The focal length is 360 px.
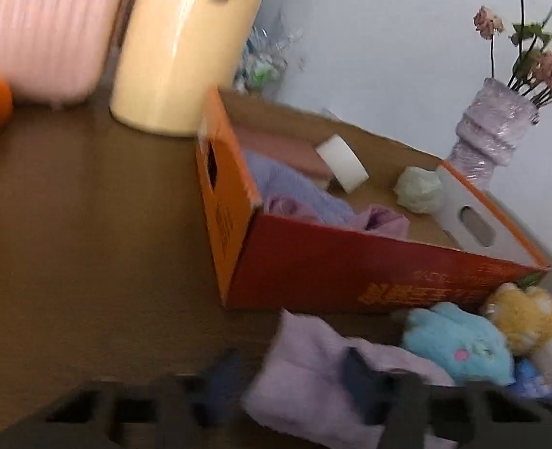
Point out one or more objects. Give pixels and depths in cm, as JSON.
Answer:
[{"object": "red cardboard box", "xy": [344, 273], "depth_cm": 21.1}, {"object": "fluffy purple headband", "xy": [310, 365], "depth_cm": 13.8}]

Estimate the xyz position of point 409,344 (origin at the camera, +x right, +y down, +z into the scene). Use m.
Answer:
(0.084, 0.074, 0.210)

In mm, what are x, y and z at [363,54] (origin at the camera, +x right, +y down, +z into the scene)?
(358, -729, 1394)

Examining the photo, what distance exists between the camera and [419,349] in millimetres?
204

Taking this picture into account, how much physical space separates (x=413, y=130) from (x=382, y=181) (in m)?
0.79

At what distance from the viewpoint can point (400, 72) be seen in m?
1.20

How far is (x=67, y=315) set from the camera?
0.17 metres

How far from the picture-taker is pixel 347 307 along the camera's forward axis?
0.24 m

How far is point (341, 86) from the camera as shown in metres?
1.51

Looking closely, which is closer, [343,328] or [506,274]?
[343,328]

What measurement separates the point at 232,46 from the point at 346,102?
120.7 centimetres

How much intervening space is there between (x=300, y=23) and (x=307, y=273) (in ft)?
6.89

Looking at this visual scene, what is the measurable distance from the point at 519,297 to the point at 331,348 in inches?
8.40

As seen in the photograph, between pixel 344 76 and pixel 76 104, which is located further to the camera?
pixel 344 76

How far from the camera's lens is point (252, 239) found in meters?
0.18

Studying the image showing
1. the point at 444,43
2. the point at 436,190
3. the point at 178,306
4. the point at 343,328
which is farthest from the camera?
the point at 444,43

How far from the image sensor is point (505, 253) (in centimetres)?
35.6

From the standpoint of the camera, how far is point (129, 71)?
0.35m
